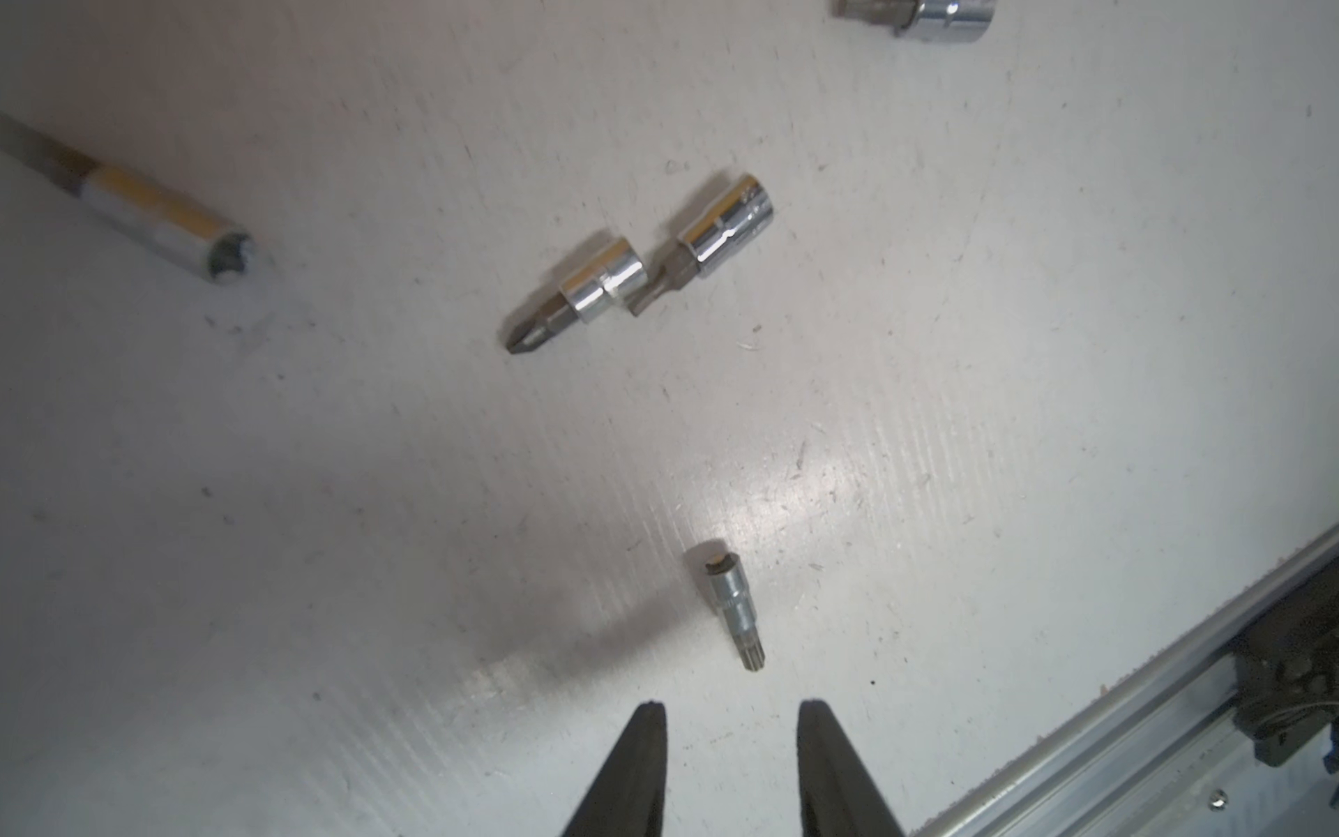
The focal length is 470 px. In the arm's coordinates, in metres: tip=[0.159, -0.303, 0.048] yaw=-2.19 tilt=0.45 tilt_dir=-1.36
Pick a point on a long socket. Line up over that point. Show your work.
Long socket: pixel (175, 217)
Spot straight below the gripper: (654, 619)
Gap right in the image ≈ -0.084 m
Gap up in the image ≈ 0.087 m
Image right, in the arm's axes = (cos(yaw), sin(yaw)) = (cos(-2.19), sin(-2.19)) = (-0.580, -0.814)
Image up, in the arm's axes = (-sin(yaw), cos(yaw)) = (0.814, -0.580)
Move = gap right × image right + gap up × image up = -0.084 × (-0.580, -0.814) + 0.087 × (0.814, -0.580) = (0.120, 0.018) m
New position = tip + move = (0.159, -0.303) + (0.120, 0.018) = (0.279, -0.285) m
Length of the move = √(0.120² + 0.018²) = 0.121 m
Lined up to begin with (within 0.02 m)? 0.121 ≥ 0.02, so no
